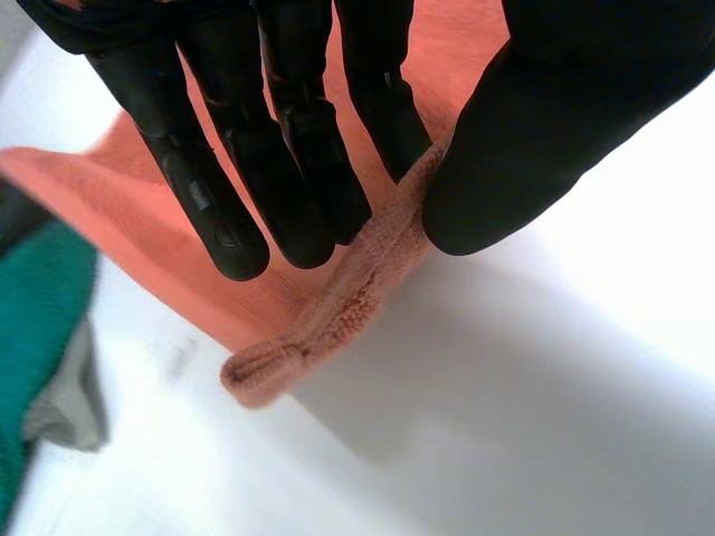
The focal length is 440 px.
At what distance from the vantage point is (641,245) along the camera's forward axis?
0.179m

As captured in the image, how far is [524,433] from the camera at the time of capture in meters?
0.172

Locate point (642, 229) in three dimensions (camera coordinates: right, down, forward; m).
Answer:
(0.118, -0.018, 0.181)

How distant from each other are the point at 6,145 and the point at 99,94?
0.588ft

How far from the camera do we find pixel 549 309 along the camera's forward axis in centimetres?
18.3

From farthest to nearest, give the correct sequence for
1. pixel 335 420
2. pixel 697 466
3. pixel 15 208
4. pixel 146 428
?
pixel 15 208
pixel 146 428
pixel 335 420
pixel 697 466

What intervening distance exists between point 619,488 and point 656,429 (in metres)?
0.026

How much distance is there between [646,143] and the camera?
0.193 meters

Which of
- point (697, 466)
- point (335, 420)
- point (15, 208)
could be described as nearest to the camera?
point (697, 466)

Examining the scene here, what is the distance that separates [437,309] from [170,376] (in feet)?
0.523

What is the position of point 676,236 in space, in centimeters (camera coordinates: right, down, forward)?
(12.9, -1.4, 17.7)

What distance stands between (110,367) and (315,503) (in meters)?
0.169

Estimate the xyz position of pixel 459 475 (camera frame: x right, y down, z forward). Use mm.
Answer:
(40, 82, 175)

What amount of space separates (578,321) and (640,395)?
0.035 m

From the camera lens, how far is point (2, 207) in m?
0.303

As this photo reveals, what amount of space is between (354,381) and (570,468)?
9.4 centimetres

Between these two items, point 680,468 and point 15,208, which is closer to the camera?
point 680,468

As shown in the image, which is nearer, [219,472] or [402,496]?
[402,496]

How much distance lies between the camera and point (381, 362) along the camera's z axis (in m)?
0.202

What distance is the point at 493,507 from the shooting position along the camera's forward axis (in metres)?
0.168

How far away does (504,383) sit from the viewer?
18.0cm

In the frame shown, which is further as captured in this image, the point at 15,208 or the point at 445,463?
the point at 15,208

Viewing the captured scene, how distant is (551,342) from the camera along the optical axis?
0.180 meters
